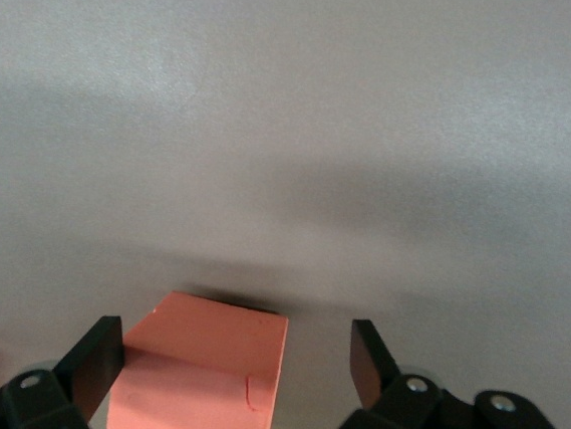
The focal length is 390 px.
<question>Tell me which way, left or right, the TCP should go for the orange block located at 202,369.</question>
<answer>left</answer>
